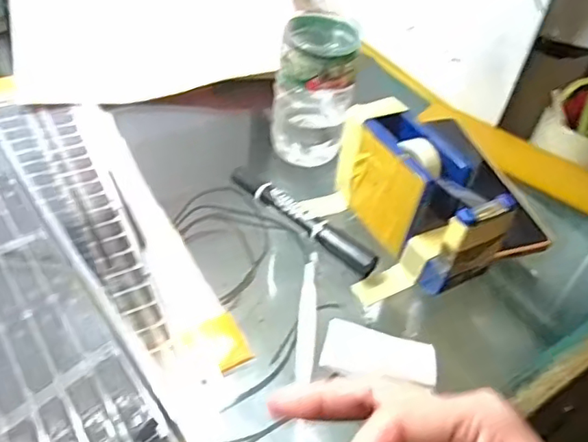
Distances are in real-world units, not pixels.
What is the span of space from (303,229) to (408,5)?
329mm

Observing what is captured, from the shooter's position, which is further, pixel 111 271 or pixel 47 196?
pixel 47 196

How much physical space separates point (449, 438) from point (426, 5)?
1.611 feet

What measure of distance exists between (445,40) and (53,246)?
0.436 meters

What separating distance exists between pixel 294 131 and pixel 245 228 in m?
0.191

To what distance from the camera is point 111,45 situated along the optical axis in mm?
567

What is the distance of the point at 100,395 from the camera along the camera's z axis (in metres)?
0.276

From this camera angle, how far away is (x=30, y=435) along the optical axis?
0.270 metres

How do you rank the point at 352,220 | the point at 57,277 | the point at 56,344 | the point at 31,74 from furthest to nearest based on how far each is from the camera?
the point at 31,74 → the point at 352,220 → the point at 57,277 → the point at 56,344

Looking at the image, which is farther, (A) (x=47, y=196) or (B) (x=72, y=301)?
(A) (x=47, y=196)

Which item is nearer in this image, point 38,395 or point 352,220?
point 38,395

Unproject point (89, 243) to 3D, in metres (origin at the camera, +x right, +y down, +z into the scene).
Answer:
(-0.146, 0.016, 0.390)

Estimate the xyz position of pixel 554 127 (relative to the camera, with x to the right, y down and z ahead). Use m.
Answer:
(0.253, -0.092, 0.537)

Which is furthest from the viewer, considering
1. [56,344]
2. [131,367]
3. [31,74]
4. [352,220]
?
[31,74]

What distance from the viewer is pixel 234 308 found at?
0.583 m

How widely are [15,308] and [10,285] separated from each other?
0.87 inches

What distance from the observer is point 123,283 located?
36.7cm

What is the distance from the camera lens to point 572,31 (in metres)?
0.506

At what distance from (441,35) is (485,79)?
75 mm

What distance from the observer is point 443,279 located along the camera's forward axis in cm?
37.2

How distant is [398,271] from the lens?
0.409 meters

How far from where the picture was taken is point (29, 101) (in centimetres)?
49.7

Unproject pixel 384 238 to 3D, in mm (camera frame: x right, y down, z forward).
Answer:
(69, 13, 421)
